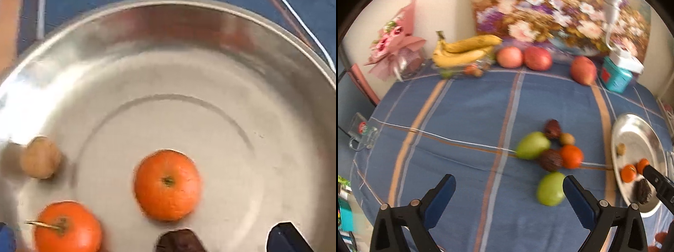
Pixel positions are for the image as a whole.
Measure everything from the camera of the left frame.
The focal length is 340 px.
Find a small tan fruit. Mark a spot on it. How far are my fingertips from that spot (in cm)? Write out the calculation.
Where the fingertips would meet: pixel (142, 226), depth ≈ 12.9 cm
Small tan fruit: pixel (41, 158), depth ≈ 19.2 cm
Forward = object depth - fingertip depth = 19.2 - 12.9 = 6.3 cm
Right of the fingertips ≈ -5.8 cm
Down from the fingertips ≈ -2.1 cm
Straight-line distance = √(forward² + right² + down²) = √(6.3² + (-5.8)² + (-2.1)²) = 8.8 cm
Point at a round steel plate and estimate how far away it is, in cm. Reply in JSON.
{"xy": [251, 63], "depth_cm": 21.4}
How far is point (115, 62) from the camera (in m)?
0.231
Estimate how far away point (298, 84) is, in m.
0.195
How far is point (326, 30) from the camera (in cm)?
23.3
